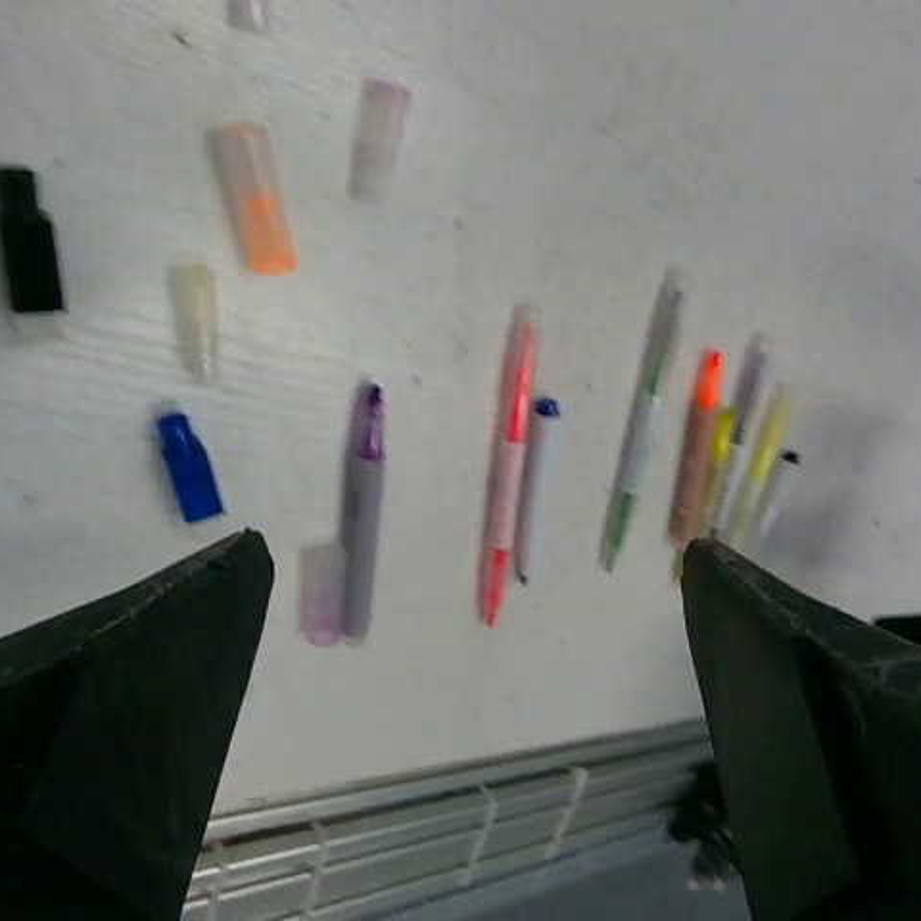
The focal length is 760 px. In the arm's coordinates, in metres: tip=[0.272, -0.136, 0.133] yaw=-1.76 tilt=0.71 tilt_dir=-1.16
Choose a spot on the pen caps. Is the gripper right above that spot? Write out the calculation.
Pen caps: pixel (192, 319)
Spot straight below the gripper: (263, 369)
Error right in the image ≈ -0.018 m
Error up in the image ≈ 0.019 m
Image right, in the arm's axes = (cos(yaw), sin(yaw)) = (cos(-1.76), sin(-1.76)) = (-0.188, -0.982)
Image up, in the arm's axes = (-sin(yaw), cos(yaw)) = (0.982, -0.188)
Move = error right · image right + error up · image up = -0.018 · (-0.188, -0.982) + 0.019 · (0.982, -0.188) = (0.022, 0.014) m
New position = tip + move = (0.272, -0.136) + (0.022, 0.014) = (0.294, -0.122) m
Distance to move = √(0.022² + 0.014²) = 0.026 m
Lined up (within 0.02 m)? 0.026 ≥ 0.02, so no
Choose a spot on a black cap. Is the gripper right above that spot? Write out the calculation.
Black cap: pixel (29, 240)
Spot straight below the gripper: (263, 369)
Error right in the image ≈ -0.054 m
Error up in the image ≈ 0.048 m
Image right, in the arm's axes = (cos(yaw), sin(yaw)) = (cos(-1.76), sin(-1.76)) = (-0.188, -0.982)
Image up, in the arm's axes = (-sin(yaw), cos(yaw)) = (0.982, -0.188)
Move = error right · image right + error up · image up = -0.054 · (-0.188, -0.982) + 0.048 · (0.982, -0.188) = (0.057, 0.044) m
New position = tip + move = (0.272, -0.136) + (0.057, 0.044) = (0.329, -0.092) m
Distance to move = √(0.057² + 0.044²) = 0.072 m
Lined up (within 0.02 m)? 0.072 ≥ 0.02, so no
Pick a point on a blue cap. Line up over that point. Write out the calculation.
Blue cap: pixel (192, 467)
Spot straight below the gripper: (263, 369)
Error right in the image ≈ -0.028 m
Error up in the image ≈ -0.022 m
Image right, in the arm's axes = (cos(yaw), sin(yaw)) = (cos(-1.76), sin(-1.76)) = (-0.188, -0.982)
Image up, in the arm's axes = (-sin(yaw), cos(yaw)) = (0.982, -0.188)
Move = error right · image right + error up · image up = -0.028 · (-0.188, -0.982) + (-0.022) · (0.982, -0.188) = (-0.016, 0.032) m
New position = tip + move = (0.272, -0.136) + (-0.016, 0.032) = (0.256, -0.104) m
Distance to move = √((-0.016)² + 0.032²) = 0.036 m
Already lined up (within 0.02 m)? 0.036 ≥ 0.02, so no
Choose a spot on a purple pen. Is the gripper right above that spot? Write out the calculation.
Purple pen: pixel (361, 509)
Spot straight below the gripper: (263, 369)
Error right in the image ≈ 0.024 m
Error up in the image ≈ -0.057 m
Image right, in the arm's axes = (cos(yaw), sin(yaw)) = (cos(-1.76), sin(-1.76)) = (-0.188, -0.982)
Image up, in the arm's axes = (-sin(yaw), cos(yaw)) = (0.982, -0.188)
Move = error right · image right + error up · image up = 0.024 · (-0.188, -0.982) + (-0.057) · (0.982, -0.188) = (-0.060, -0.013) m
New position = tip + move = (0.272, -0.136) + (-0.060, -0.013) = (0.212, -0.149) m
Distance to move = √((-0.060)² + (-0.013)²) = 0.061 m
Lined up (within 0.02 m)? 0.061 ≥ 0.02, so no
